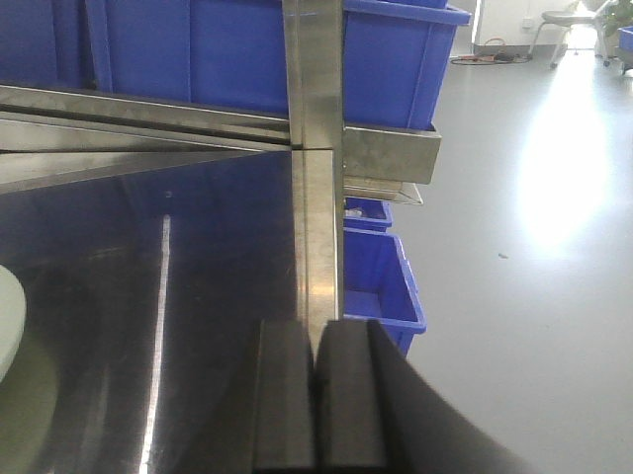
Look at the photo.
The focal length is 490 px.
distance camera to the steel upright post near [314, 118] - 22.3 in
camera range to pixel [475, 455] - 2.7 in
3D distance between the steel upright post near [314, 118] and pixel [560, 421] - 37.8 in
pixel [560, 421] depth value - 43.4 in
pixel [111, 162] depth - 22.9 in
